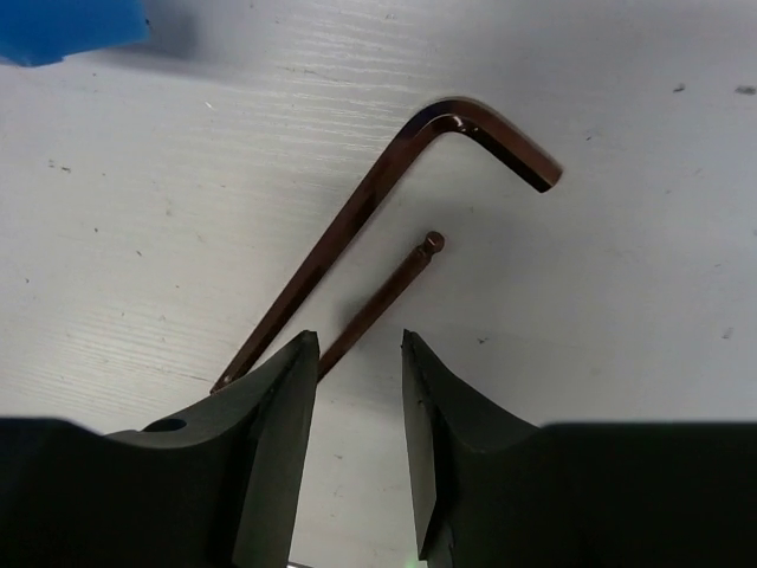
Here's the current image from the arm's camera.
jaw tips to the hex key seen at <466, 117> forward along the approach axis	1.2 inches
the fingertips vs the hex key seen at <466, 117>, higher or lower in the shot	lower
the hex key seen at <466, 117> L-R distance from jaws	right by 1.1 inches
